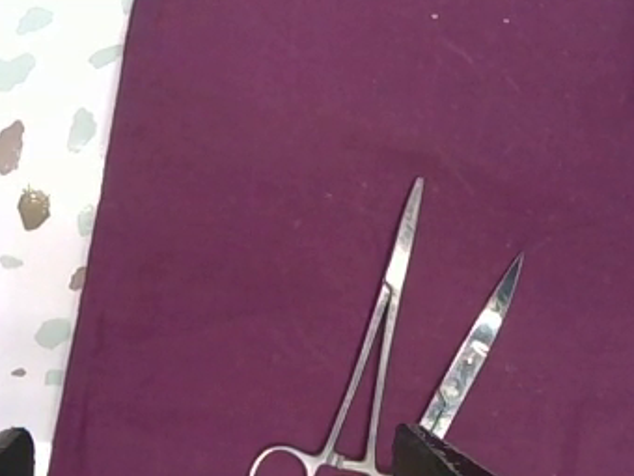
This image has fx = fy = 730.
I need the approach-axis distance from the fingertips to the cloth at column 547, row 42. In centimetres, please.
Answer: 18.8 cm.
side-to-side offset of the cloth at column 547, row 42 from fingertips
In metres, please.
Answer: 0.125 m to the right.
